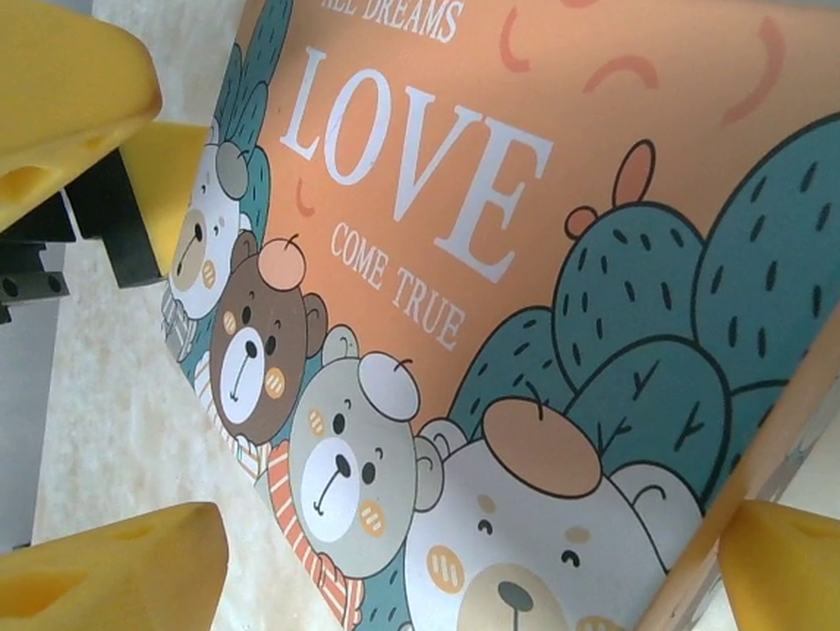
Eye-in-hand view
Operator: is the box at column 543, row 251 on the gripper's right side
Robot: yes
Operator: So how far away from us is the box at column 543, row 251 in this picture, in mm?
Robot: It's about 90 millimetres away.
Operator: In the robot's wrist image, does the tool tip move up or down to aim at the box at column 543, row 251?
Robot: Shift up.
